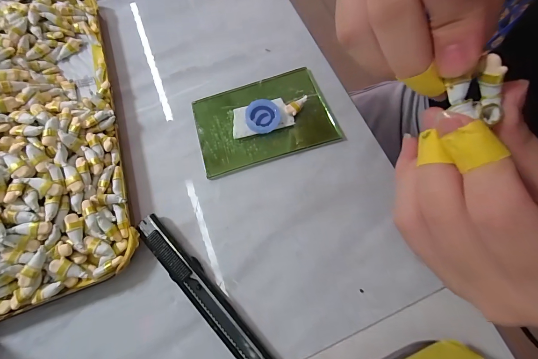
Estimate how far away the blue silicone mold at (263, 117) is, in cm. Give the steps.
Opposite edges: (245, 116), (281, 116)
Physical size ≈ 2.8 cm
Apparent size = 281 - 245 = 36 px
Focal length ≈ 270 px
Depth = focal length * physical size / apparent size = 270 * 2.8 / 36 = 21.0 cm
